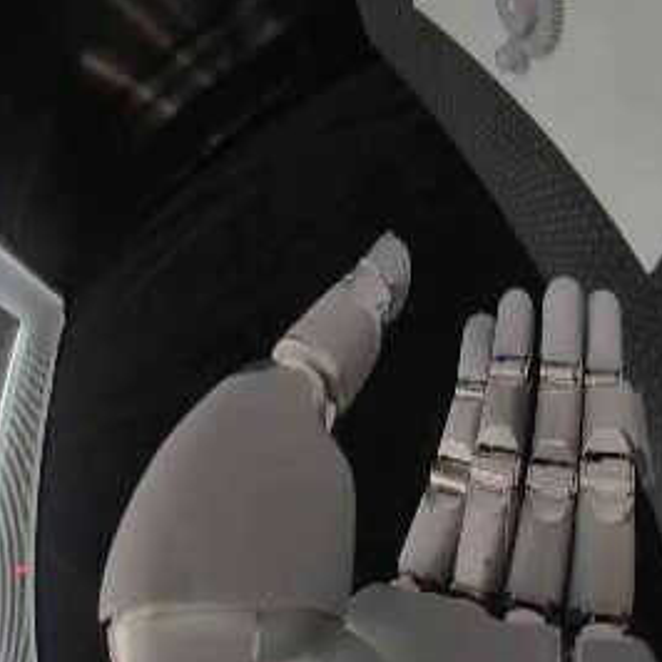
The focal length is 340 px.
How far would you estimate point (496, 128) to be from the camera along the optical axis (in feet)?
0.98

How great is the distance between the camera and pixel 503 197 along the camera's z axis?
0.35 meters

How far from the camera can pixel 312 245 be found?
1.08 meters

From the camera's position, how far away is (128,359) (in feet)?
4.03

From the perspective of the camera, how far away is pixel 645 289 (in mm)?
161

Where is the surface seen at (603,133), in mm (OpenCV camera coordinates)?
(161, -106, 156)

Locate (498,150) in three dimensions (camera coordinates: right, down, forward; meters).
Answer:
(0.169, -0.158, 0.315)

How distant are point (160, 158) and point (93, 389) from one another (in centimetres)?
104.9

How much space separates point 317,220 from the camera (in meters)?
1.13

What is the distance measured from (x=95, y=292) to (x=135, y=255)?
0.32 metres

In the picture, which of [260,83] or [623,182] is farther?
[260,83]

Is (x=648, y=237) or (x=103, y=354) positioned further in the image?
(x=103, y=354)

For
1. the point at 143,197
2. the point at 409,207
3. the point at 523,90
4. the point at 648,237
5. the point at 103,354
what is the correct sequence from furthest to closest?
the point at 143,197 > the point at 103,354 > the point at 409,207 > the point at 523,90 > the point at 648,237

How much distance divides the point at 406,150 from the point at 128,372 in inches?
47.62

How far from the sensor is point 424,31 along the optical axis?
35.9 cm

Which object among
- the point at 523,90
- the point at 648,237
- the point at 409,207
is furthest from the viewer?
the point at 409,207

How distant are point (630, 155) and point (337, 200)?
1.05m

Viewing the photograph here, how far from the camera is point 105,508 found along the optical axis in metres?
0.95

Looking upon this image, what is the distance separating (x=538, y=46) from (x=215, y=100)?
180.5 cm

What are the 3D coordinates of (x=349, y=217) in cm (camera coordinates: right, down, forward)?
(5.5, -29.2, 108.4)

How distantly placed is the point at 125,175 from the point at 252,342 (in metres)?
1.38

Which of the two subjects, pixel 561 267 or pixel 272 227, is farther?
pixel 272 227

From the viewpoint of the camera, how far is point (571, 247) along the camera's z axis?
0.24 metres
